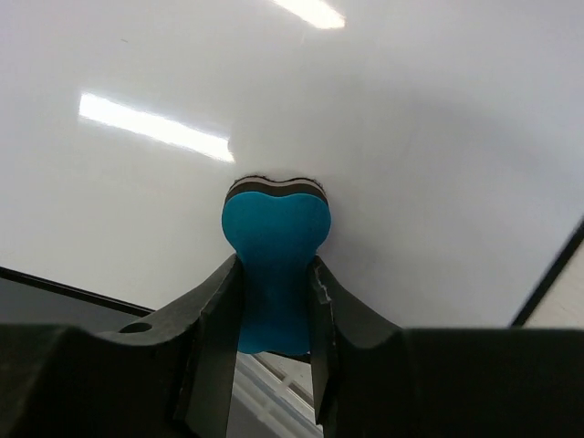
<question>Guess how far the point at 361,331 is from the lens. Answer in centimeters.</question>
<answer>7.4</answer>
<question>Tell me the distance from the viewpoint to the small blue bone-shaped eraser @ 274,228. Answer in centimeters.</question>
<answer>12.2</answer>
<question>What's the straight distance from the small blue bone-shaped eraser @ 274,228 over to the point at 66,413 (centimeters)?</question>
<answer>9.0</answer>
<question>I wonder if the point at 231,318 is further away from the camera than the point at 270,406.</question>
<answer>no</answer>
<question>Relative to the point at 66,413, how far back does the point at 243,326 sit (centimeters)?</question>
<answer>10.6</answer>
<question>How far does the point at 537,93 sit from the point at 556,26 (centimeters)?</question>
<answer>2.3</answer>
